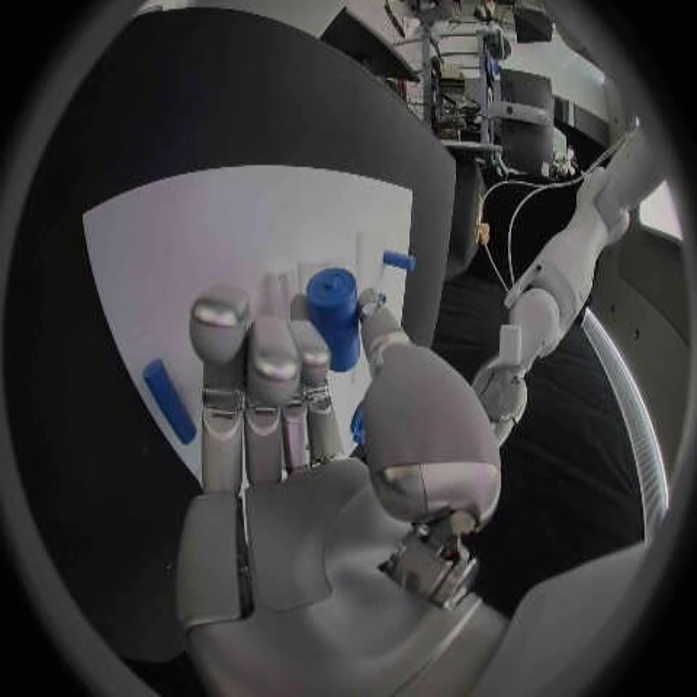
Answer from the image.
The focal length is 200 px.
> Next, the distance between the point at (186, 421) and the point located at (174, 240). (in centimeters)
around 9.2 centimetres
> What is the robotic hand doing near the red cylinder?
The cylinder near the hand is blue, not red.
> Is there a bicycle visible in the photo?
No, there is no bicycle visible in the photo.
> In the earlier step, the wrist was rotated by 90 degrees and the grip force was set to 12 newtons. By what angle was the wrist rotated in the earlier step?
The wrist was rotated by 90 degrees.
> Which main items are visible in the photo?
Robotic hand, blue cylindrical objects, white surface, robotic arm, cables, background equipment
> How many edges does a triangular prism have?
Nine edges
